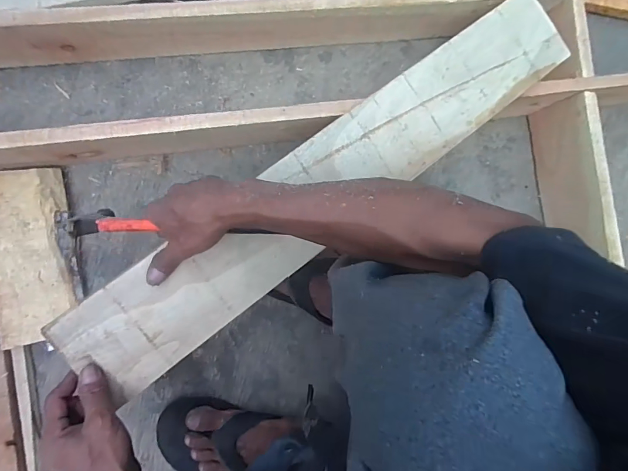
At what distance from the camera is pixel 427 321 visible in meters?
0.199

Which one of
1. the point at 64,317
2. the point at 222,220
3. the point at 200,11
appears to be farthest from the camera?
the point at 200,11

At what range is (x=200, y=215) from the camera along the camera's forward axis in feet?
1.210

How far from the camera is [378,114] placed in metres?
0.486

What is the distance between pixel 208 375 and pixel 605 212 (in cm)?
62.0

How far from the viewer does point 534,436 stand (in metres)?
0.164

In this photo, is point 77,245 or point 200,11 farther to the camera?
point 77,245

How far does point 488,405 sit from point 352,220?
0.184m

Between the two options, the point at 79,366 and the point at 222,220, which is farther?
the point at 79,366

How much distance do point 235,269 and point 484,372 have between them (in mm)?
331

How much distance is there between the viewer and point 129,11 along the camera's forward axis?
449mm

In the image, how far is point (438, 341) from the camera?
0.187 metres

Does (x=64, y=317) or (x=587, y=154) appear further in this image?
(x=587, y=154)

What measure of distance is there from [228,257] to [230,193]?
111 mm

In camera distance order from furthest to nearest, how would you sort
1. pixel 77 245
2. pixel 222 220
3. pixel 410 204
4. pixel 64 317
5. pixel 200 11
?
pixel 77 245 → pixel 200 11 → pixel 64 317 → pixel 222 220 → pixel 410 204

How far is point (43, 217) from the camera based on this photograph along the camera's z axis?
52.0 cm

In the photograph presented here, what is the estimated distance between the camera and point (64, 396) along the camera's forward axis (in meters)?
0.412

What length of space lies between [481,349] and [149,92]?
22.53 inches

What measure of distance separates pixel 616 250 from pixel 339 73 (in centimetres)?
48.4

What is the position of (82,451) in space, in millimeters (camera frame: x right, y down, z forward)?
(-216, 199, 375)

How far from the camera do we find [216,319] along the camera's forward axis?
0.462m

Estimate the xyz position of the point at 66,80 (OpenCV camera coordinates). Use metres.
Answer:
(-0.363, -0.228, 0.547)

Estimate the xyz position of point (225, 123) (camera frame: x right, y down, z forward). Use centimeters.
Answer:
(-11.2, -14.2, 48.1)
